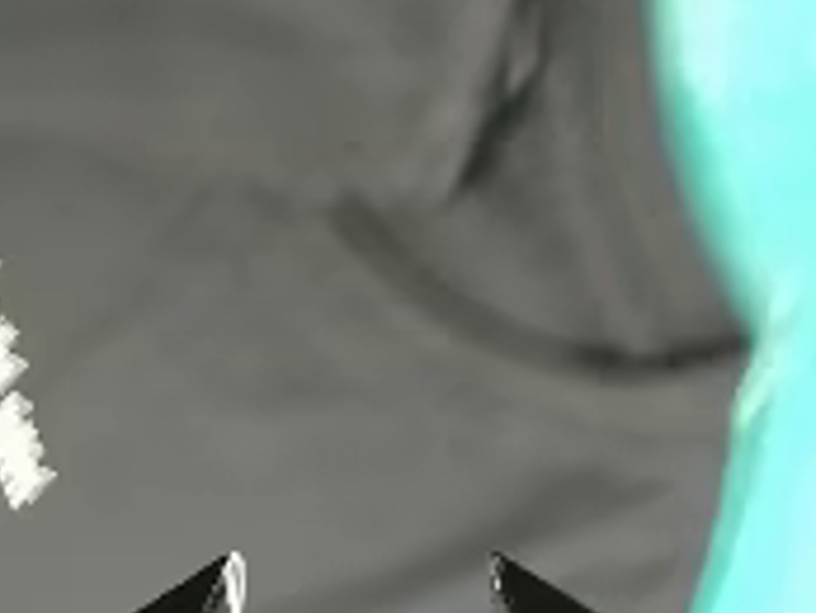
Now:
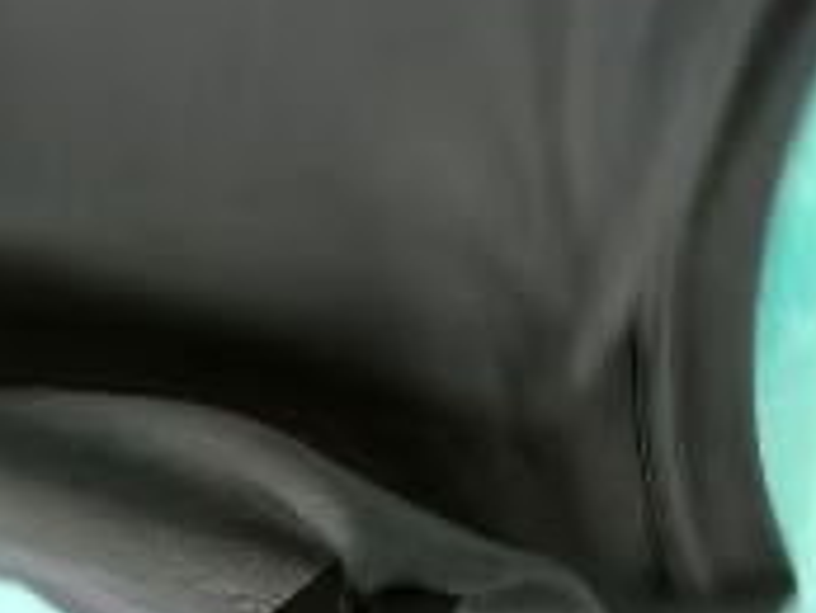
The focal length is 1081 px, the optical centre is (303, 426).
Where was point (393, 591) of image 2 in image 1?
on the gripper
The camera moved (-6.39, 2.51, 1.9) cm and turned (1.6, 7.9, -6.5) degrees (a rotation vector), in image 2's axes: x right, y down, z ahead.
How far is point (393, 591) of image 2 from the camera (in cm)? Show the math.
Match in image 1: it moves with the camera, so can't triangulate
Depth ≈ 15.2 cm
